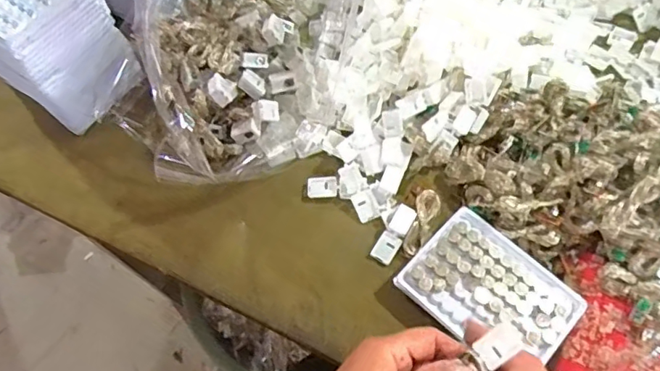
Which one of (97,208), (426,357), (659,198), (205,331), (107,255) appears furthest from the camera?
(107,255)

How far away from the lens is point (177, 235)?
0.486 m

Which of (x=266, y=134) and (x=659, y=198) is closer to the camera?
(x=659, y=198)

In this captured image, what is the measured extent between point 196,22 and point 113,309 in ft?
2.713

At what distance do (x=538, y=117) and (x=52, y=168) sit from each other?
460 mm

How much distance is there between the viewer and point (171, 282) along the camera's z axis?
1.048 meters

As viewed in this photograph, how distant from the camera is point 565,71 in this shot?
1.739 ft

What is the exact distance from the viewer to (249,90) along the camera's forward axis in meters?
0.495

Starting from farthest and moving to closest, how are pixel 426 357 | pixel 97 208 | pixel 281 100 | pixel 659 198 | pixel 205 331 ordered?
pixel 205 331 → pixel 281 100 → pixel 97 208 → pixel 659 198 → pixel 426 357

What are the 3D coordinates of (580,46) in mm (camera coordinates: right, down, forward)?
(265, -148, 553)

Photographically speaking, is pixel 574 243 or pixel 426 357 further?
pixel 574 243

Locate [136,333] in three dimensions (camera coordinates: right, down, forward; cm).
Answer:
(-41.3, 31.7, 112.9)

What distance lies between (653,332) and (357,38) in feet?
1.215

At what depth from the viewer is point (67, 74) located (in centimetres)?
47.0

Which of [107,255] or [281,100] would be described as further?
[107,255]

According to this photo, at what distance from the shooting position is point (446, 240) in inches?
17.71

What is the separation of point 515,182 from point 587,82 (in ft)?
0.510

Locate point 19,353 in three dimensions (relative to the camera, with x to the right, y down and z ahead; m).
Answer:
(-0.629, 0.341, 1.076)

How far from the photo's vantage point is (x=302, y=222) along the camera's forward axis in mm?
483

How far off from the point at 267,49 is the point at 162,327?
31.66 inches

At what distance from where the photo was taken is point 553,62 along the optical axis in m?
0.527

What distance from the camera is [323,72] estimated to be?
526 millimetres

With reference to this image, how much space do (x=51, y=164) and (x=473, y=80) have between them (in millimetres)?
412
